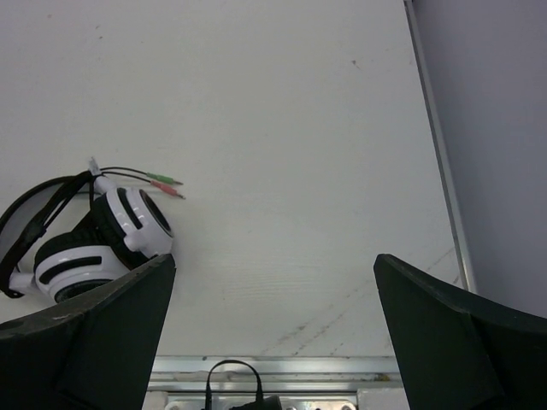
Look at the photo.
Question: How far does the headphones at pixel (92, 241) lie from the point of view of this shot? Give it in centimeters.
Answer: 32.8cm.

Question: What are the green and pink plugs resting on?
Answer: They are resting on a white surface.

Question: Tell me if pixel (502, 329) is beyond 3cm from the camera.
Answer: Yes.

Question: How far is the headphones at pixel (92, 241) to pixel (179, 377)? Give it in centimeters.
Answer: 17.2cm.

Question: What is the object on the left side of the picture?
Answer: It is a pair of white and black headphones.

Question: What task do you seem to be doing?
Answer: Possibly reaching to pick something up.

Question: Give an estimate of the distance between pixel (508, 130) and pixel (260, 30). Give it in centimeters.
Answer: 40.9cm.

